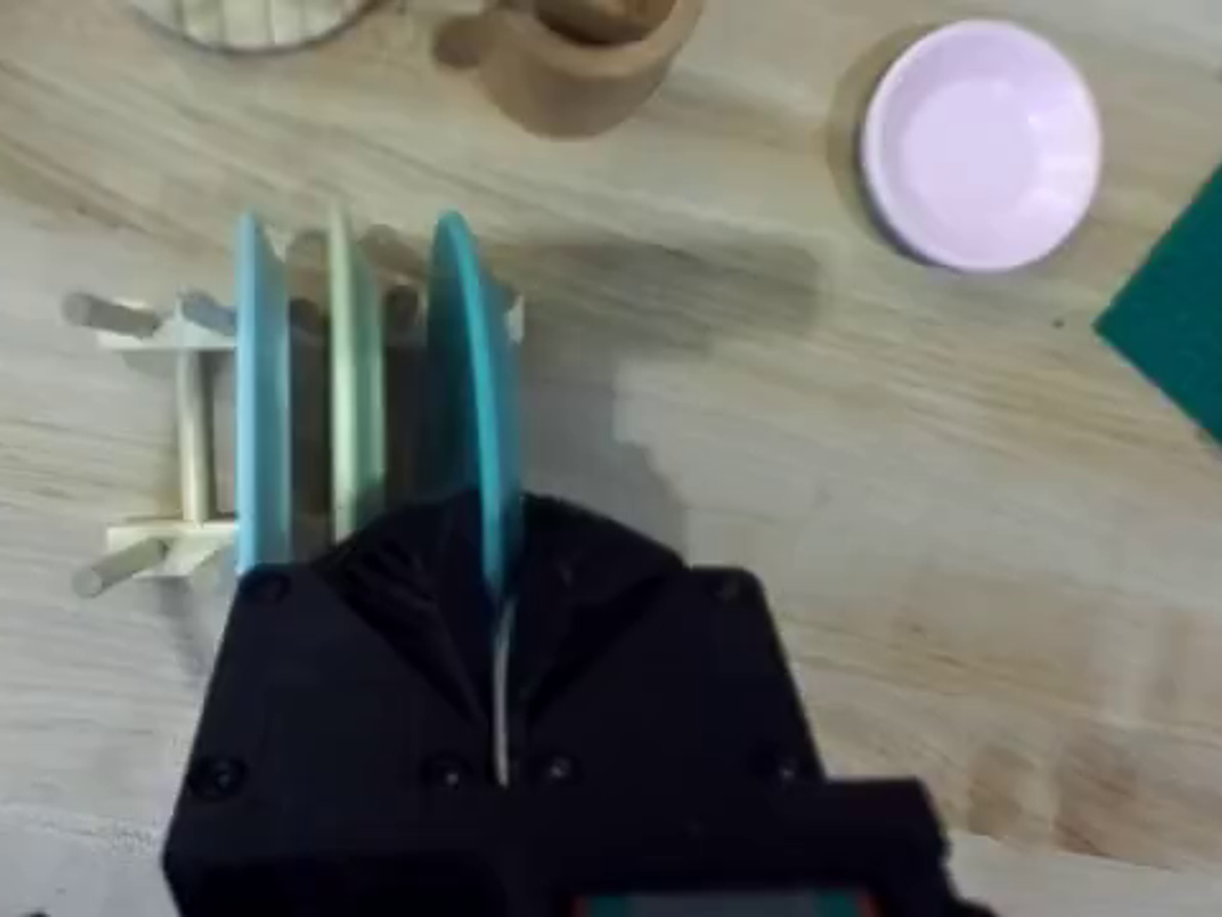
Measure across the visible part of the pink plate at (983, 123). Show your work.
True span ≈ 7.8 cm
Edges: (864, 146), (1101, 146)
Span in the image = 1101 - 864 = 237 px
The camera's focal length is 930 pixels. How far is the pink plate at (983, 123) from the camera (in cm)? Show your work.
Distance = focal length × true span / span in the image = 930 × 7.8 / 237 = 30.6 cm
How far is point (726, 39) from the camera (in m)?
0.304
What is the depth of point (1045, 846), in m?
0.323
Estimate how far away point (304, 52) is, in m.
0.292
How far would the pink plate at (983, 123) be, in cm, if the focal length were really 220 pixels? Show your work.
Distance = focal length × true span / span in the image = 220 × 7.8 / 237 = 7.2 cm
